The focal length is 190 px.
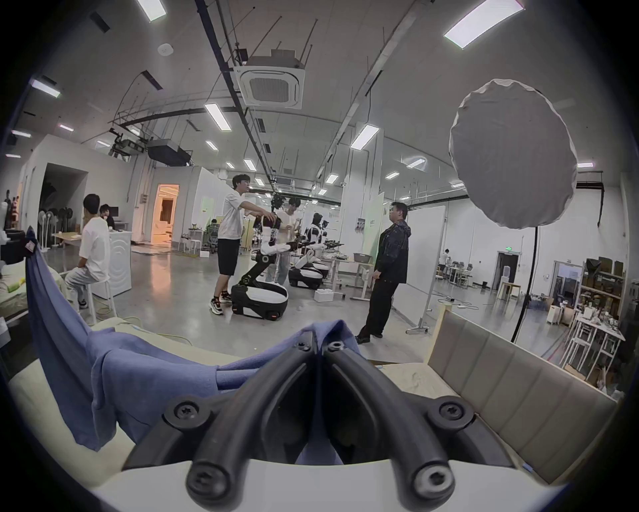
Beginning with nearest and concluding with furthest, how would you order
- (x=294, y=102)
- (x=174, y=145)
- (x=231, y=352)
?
(x=231, y=352), (x=294, y=102), (x=174, y=145)

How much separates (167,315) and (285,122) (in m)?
7.029

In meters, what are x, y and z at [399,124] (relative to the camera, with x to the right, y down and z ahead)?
(2.686, -4.408, 4.955)

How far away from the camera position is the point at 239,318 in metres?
2.127

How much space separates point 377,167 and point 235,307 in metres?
6.011

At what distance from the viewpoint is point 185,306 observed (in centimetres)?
202.6

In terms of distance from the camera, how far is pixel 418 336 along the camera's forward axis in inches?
88.37

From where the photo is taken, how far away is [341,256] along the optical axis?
143.17 inches

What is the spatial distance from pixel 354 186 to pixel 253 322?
532.5 cm

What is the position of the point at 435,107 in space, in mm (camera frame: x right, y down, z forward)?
(3285, -4187, 3568)

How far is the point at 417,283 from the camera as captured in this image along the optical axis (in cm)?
261.2

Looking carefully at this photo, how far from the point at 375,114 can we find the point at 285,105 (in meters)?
3.724

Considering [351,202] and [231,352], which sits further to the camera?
[351,202]

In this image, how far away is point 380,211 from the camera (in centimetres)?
353.9

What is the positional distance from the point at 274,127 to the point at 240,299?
271.09 inches

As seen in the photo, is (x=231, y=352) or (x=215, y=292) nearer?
(x=231, y=352)

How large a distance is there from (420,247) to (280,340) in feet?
7.708

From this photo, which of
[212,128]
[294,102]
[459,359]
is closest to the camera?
[459,359]

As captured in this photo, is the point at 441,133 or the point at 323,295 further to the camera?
the point at 441,133

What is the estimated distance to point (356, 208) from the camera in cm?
599.8

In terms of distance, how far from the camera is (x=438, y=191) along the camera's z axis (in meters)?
7.469

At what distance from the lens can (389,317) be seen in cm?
290.1

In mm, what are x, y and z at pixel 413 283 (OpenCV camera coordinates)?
(1474, 419, 2730)
